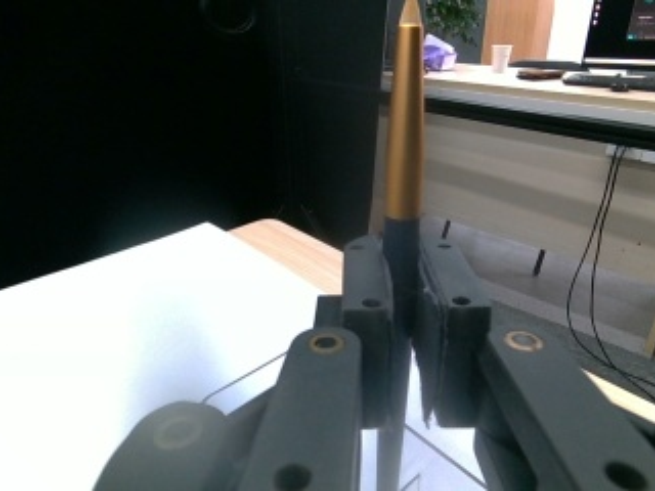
1. distance from camera to the point at 473,240? Reply in plain English.
Close to 2.02 m.
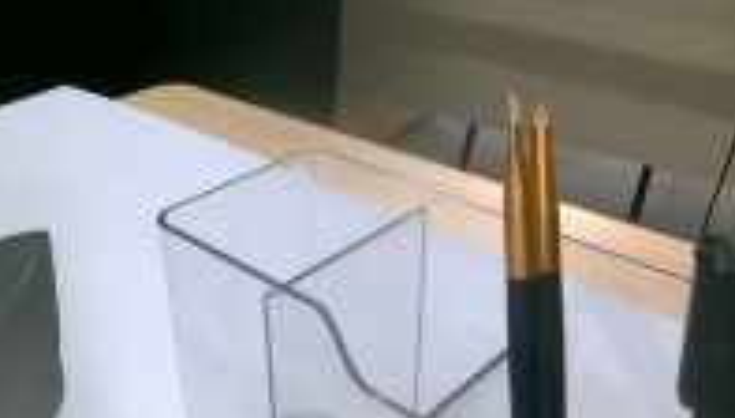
2. distance from camera to the point at 602,35? Reply in plain English.
Close to 1.47 m.
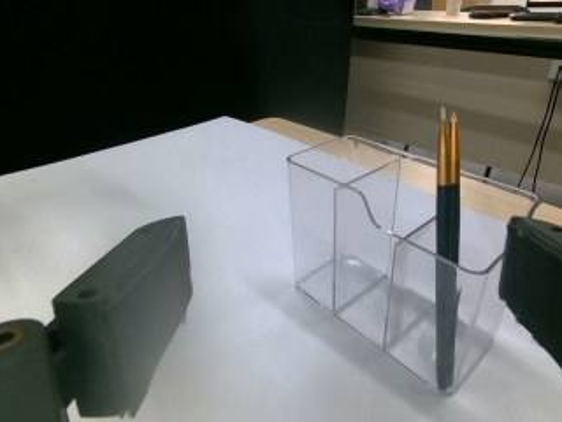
3. distance from camera to the point at 332,240? Reply in plain English.
Close to 0.22 m.
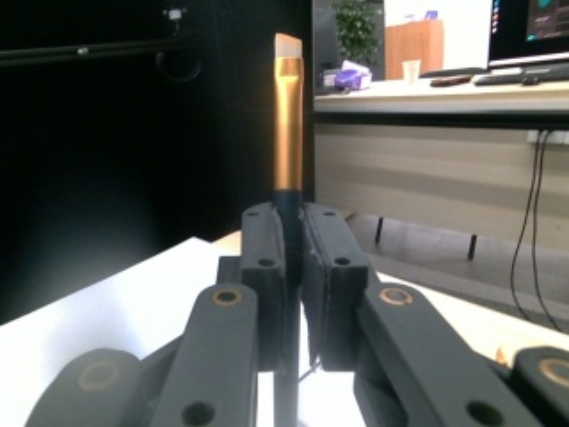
4. distance from camera to the point at 224,248? Reply in plain English.
Close to 0.54 m.
